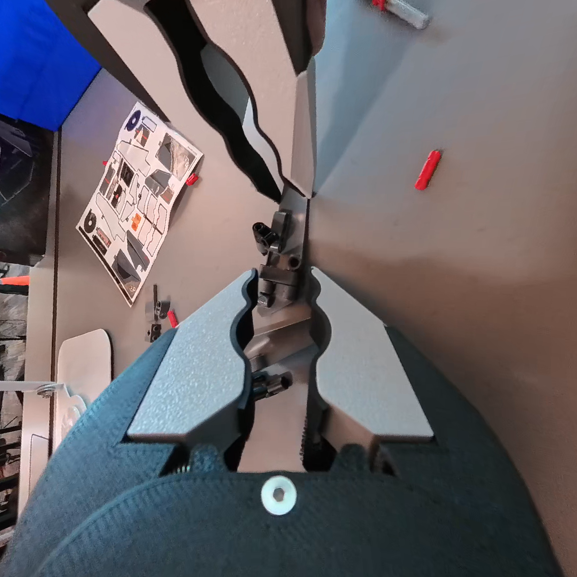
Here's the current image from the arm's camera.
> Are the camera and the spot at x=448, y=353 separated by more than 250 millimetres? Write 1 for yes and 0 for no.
0
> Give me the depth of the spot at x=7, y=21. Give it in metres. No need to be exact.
0.31 metres, roughly.
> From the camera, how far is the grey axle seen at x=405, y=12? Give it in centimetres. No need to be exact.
About 13 centimetres from the camera.
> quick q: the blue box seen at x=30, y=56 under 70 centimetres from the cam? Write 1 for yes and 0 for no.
1
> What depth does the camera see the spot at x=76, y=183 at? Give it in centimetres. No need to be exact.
Around 41 centimetres.
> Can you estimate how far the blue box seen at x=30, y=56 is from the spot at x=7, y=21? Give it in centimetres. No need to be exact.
Approximately 4 centimetres.
